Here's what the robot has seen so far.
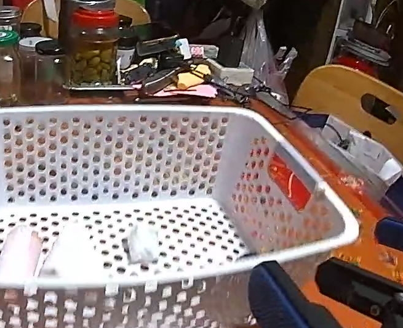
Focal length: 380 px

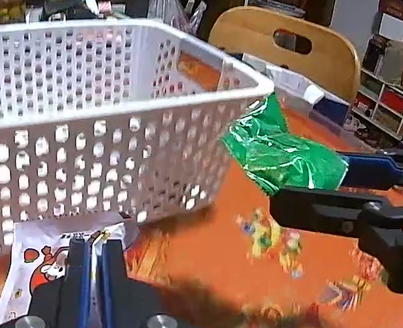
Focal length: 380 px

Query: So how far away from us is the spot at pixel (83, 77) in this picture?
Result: Approx. 0.400 m.
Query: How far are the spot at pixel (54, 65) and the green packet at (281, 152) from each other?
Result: Approx. 0.287 m.
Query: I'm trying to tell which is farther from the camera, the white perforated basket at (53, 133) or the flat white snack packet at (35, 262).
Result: The white perforated basket.
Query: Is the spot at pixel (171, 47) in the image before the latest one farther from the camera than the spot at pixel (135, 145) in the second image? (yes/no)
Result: Yes.
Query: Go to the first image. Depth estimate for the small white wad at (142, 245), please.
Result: Approx. 0.350 m.
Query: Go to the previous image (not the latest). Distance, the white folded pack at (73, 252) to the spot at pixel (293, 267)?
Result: Approx. 0.192 m.
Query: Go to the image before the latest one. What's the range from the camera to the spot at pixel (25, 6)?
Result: Approx. 0.950 m.
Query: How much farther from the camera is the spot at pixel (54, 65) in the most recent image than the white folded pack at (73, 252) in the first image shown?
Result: 0.053 m.
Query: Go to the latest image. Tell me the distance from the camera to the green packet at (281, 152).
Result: Approx. 0.188 m.
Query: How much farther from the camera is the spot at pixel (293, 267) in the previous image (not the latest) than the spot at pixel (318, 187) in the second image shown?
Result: 0.085 m.
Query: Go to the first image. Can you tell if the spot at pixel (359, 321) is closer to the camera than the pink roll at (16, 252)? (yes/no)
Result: No.
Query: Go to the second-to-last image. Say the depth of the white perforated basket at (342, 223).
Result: Approx. 0.291 m.
